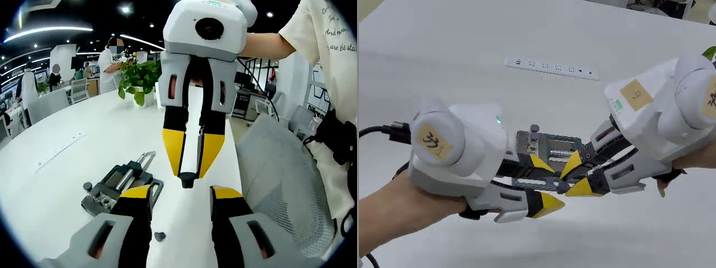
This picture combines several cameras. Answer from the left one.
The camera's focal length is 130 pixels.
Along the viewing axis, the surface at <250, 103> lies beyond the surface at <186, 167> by 1.988 m.
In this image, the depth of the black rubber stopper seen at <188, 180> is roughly 0.116 m.
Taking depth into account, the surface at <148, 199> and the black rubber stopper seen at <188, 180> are 0.046 m apart.
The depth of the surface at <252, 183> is 0.260 m.
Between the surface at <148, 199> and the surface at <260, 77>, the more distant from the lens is the surface at <260, 77>.
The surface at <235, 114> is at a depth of 2.603 m.
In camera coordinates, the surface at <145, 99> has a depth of 0.687 m.
